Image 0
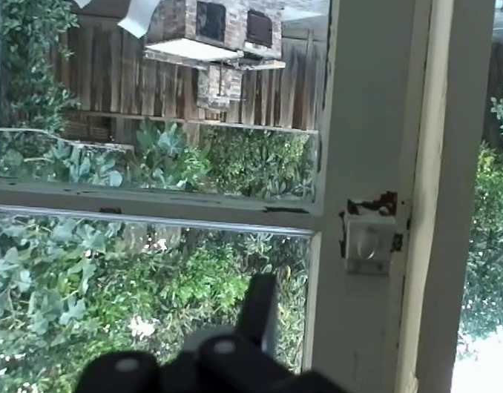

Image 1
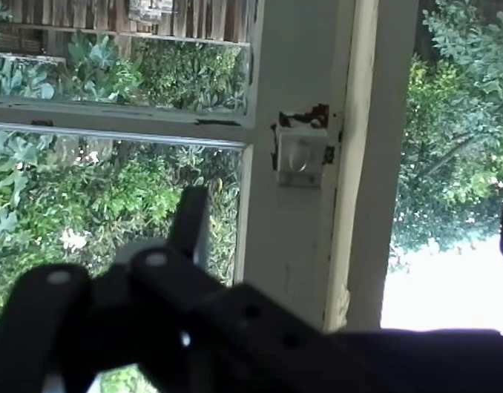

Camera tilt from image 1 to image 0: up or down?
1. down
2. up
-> 2. up
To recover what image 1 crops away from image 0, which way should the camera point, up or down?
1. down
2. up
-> 2. up
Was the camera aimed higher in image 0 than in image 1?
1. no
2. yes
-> 2. yes
